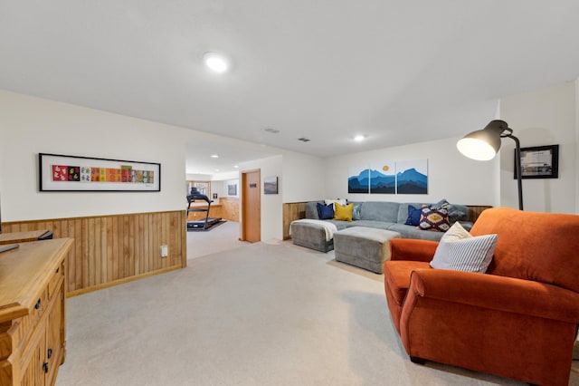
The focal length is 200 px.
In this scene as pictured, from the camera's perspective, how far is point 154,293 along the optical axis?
2.36 metres

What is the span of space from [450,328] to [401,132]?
3.05 m

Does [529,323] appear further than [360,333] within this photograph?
No

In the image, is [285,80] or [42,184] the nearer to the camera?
[285,80]

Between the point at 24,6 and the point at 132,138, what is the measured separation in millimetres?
1789

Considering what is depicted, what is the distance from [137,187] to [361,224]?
12.9 ft

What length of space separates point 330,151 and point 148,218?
398 centimetres

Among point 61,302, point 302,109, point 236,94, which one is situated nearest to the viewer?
point 61,302

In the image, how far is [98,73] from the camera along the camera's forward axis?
5.65 ft

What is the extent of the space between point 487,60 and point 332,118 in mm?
1552

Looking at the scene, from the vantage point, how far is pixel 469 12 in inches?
44.8

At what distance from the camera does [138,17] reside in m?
1.17

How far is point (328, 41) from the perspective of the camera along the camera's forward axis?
135 cm

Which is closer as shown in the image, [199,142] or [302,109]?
[302,109]

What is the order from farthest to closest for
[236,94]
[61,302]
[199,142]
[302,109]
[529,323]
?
1. [199,142]
2. [302,109]
3. [236,94]
4. [61,302]
5. [529,323]

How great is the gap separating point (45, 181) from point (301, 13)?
3026mm

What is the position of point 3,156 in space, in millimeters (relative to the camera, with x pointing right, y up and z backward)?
(-2834, 363, -2006)

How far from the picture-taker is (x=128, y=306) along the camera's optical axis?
82.0 inches

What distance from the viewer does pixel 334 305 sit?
6.82 ft

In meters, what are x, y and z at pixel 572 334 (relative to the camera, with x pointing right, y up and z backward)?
(1.54, -0.77, -1.10)

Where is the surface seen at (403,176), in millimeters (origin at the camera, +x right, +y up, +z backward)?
(2523, 369, -4469)

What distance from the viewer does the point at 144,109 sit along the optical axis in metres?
2.45

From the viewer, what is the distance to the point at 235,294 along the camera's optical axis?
234 centimetres
